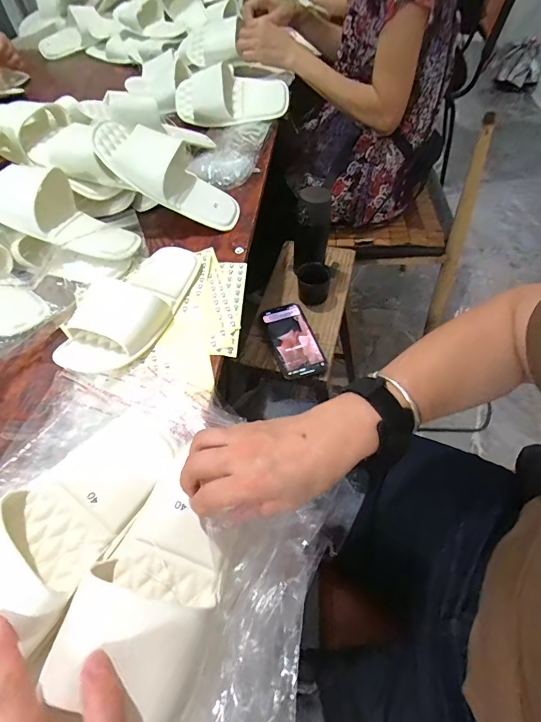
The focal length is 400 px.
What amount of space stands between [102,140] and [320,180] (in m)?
0.535

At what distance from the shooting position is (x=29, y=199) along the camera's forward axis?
0.532 metres

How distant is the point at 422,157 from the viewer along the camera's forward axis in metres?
0.984

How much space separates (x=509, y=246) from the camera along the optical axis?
5.759 feet

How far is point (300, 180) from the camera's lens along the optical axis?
37.57 inches

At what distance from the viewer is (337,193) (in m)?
0.933

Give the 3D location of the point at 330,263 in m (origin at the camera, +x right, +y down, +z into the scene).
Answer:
(0.129, -0.210, 0.854)

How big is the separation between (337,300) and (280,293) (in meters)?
0.122

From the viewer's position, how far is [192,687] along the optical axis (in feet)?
0.911

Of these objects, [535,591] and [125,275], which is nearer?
[535,591]

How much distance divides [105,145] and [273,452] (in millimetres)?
528

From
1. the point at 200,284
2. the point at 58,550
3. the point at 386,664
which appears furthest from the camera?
the point at 200,284

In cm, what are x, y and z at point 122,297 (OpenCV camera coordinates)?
(-18.0, -7.7, 47.9)

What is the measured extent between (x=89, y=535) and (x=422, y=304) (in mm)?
1474

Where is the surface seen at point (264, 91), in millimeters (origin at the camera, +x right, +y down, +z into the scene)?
(-12, -565, 831)

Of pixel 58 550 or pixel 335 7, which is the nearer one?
pixel 58 550

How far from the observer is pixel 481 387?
363mm

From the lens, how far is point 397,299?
152.5 centimetres

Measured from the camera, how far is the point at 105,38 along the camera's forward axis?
3.815 feet

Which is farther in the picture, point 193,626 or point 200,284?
point 200,284

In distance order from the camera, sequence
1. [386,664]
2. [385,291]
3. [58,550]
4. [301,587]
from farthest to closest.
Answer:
[385,291]
[386,664]
[301,587]
[58,550]

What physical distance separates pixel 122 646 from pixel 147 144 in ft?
2.020

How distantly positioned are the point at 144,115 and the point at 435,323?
3.661 feet
